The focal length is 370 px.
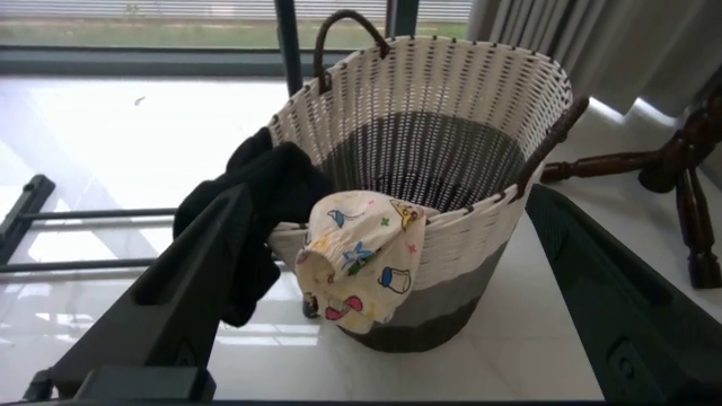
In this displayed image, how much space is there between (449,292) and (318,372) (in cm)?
36.7

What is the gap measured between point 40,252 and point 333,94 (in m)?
0.819

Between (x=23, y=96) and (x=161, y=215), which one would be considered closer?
(x=161, y=215)

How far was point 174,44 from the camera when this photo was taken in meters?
1.294

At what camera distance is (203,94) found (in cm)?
122.6

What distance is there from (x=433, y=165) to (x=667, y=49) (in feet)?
2.705

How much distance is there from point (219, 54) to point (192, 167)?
1.642ft

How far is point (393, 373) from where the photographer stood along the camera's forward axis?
2.346 feet

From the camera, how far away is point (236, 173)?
0.390 m

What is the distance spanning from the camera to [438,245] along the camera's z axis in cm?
37.6

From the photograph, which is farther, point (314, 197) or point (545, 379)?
point (545, 379)

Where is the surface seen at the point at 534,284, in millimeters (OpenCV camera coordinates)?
(397, 182, 830)

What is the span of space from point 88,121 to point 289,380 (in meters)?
1.029

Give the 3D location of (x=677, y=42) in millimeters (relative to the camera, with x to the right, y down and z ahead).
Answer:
(890, -457, 1011)

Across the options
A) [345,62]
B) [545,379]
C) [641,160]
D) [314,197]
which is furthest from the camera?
[641,160]

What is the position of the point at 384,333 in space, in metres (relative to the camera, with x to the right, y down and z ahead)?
(0.041, 0.214, 0.609)

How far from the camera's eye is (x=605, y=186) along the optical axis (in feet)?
3.322

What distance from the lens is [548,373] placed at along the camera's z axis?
28.24 inches

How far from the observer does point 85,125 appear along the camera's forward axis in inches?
44.06

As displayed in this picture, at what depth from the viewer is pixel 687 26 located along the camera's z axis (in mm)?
979

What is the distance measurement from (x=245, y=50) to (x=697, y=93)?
4.847 feet

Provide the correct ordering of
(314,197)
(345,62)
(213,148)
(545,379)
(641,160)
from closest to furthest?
(314,197) → (345,62) → (545,379) → (641,160) → (213,148)

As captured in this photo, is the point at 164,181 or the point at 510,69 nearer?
the point at 510,69
